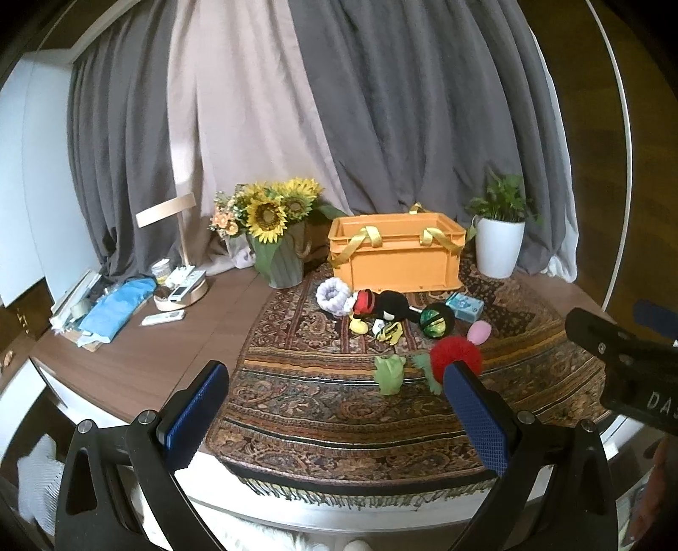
The photo places the spot at pixel x=191, y=256 at a depth of 78 centimetres.
In this image, the depth of the spot at pixel x=134, y=345 is roughly 49 centimetres.
The estimated depth of the spot at pixel x=430, y=502 from the camera is 20 centimetres.
From the lens, the spot at pixel x=483, y=120 is about 50 centimetres away.
From where the picture was taken, the spot at pixel x=381, y=276 is about 56 centimetres away.
Checking the spot at pixel x=346, y=116 against the spot at pixel x=193, y=376, the farther from the camera turns out to be the spot at pixel x=346, y=116.
